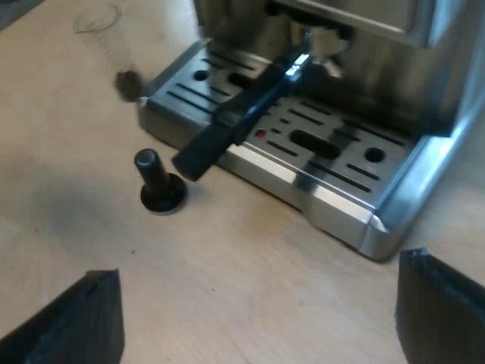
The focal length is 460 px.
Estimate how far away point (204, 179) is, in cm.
51.8
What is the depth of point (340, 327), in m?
0.406
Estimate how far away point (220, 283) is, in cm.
44.3
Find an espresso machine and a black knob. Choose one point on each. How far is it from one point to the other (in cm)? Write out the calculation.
Espresso machine: pixel (341, 105), depth: about 48.0 cm
Black knob: pixel (164, 191), depth: about 48.8 cm
Difference in the image plane: about 20.5 cm
Depth difference = 48.8 - 48.0 = 0.8 cm
Total distance = sqrt(difference in the image plane^2 + depth difference^2) = sqrt(20.5^2 + 0.8^2) = 20.5 cm
